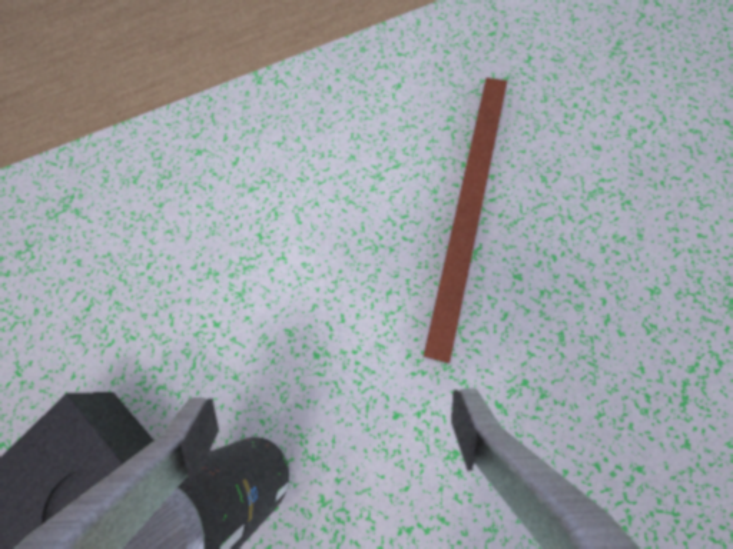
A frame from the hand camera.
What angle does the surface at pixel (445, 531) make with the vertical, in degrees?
90 degrees.
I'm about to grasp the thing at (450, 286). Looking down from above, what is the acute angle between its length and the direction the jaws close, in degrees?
73 degrees.
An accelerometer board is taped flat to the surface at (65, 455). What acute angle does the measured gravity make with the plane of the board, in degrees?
90 degrees.
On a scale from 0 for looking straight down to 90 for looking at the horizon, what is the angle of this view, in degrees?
17 degrees.
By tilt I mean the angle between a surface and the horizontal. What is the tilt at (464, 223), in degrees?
0 degrees.
